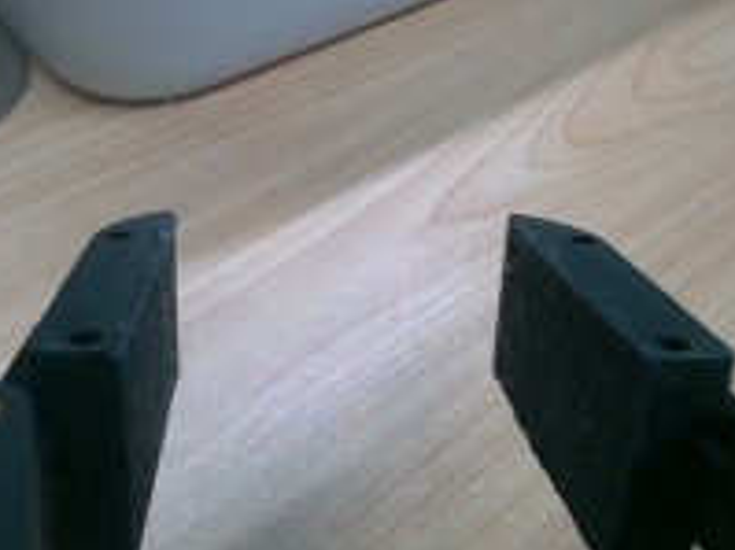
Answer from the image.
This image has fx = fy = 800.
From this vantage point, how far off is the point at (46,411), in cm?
6.8 centimetres
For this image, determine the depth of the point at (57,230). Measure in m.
0.158 metres
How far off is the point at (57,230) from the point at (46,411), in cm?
9.9 centimetres
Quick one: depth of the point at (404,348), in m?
0.154 metres
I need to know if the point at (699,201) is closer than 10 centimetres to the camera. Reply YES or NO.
NO
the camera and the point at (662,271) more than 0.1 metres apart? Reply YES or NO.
YES
